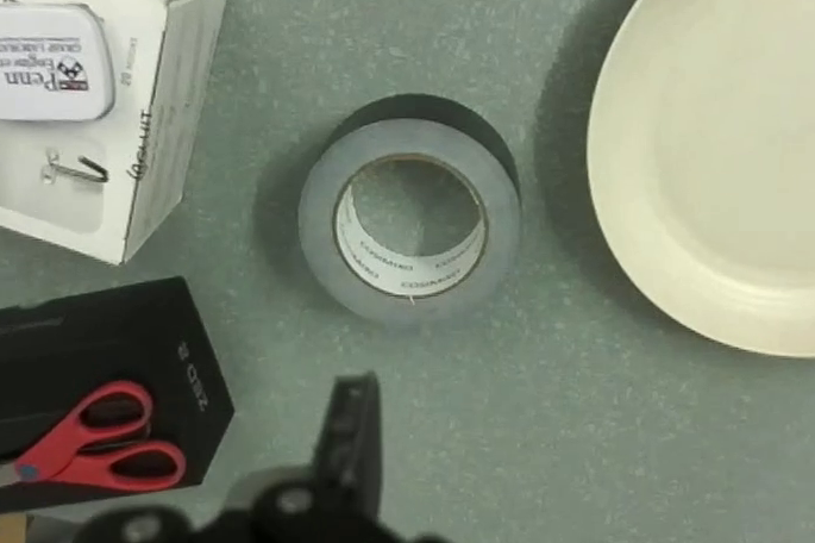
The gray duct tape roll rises 5.2 cm from the table.
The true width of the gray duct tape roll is 11.4 cm.
